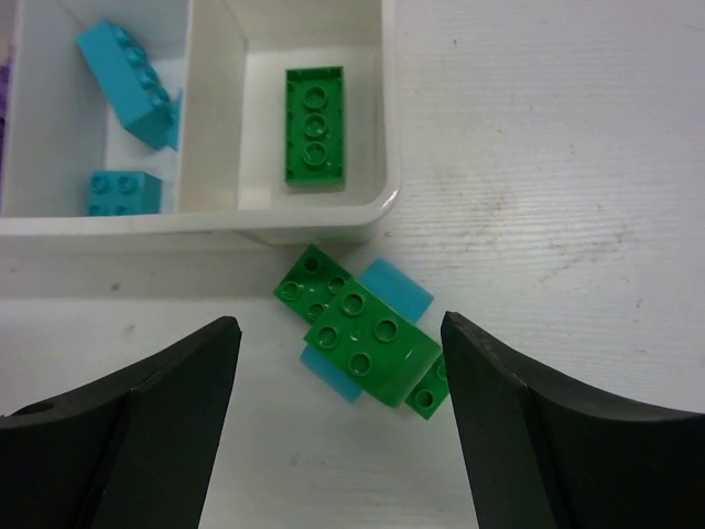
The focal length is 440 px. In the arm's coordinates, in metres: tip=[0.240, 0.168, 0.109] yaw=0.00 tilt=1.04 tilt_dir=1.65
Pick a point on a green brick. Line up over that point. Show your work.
Green brick: pixel (314, 280)
Where the gripper would land: (348, 325)
Error right in the image ≈ -0.022 m
Error up in the image ≈ 0.022 m
Image right, in the arm's axes = (cos(yaw), sin(yaw)) = (cos(0.00), sin(0.00)) = (1.000, 0.000)
Image up, in the arm's axes = (-sin(yaw), cos(yaw)) = (0.000, 1.000)
Move = error right × image right + error up × image up = -0.022 × (1.000, 0.000) + 0.022 × (0.000, 1.000) = (-0.022, 0.022) m
Goal = tip + move = (0.240, 0.168) + (-0.022, 0.022) = (0.218, 0.190) m
Length of the move = √((-0.022)² + 0.022²) = 0.031 m
Lined up already (within 0.02 m)? 0.031 ≥ 0.02, so no
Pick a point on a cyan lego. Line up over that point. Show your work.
Cyan lego: pixel (118, 193)
Where the gripper would land: (348, 325)
Error right in the image ≈ -0.130 m
Error up in the image ≈ 0.073 m
Image right, in the arm's axes = (cos(yaw), sin(yaw)) = (cos(0.00), sin(0.00)) = (1.000, 0.000)
Image up, in the arm's axes = (-sin(yaw), cos(yaw)) = (0.000, 1.000)
Move = error right × image right + error up × image up = -0.130 × (1.000, 0.000) + 0.073 × (0.000, 1.000) = (-0.130, 0.073) m
Goal = tip + move = (0.240, 0.168) + (-0.130, 0.073) = (0.110, 0.241) m
Length of the move = √((-0.130)² + 0.073²) = 0.149 m
Lined up already (within 0.02 m)? 0.149 ≥ 0.02, so no
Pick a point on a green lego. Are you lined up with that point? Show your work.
Green lego: pixel (314, 88)
Where the gripper would land: (348, 325)
Error right in the image ≈ -0.023 m
Error up in the image ≈ 0.126 m
Image right, in the arm's axes = (cos(yaw), sin(yaw)) = (cos(0.00), sin(0.00)) = (1.000, 0.000)
Image up, in the arm's axes = (-sin(yaw), cos(yaw)) = (0.000, 1.000)
Move = error right × image right + error up × image up = -0.023 × (1.000, 0.000) + 0.126 × (0.000, 1.000) = (-0.023, 0.126) m
Goal = tip + move = (0.240, 0.168) + (-0.023, 0.126) = (0.217, 0.294) m
Length of the move = √((-0.023)² + 0.126²) = 0.128 m
Lined up (within 0.02 m)? 0.128 ≥ 0.02, so no
